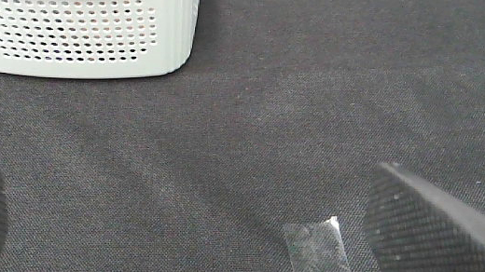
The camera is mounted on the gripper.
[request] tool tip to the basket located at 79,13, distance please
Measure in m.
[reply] 0.300 m
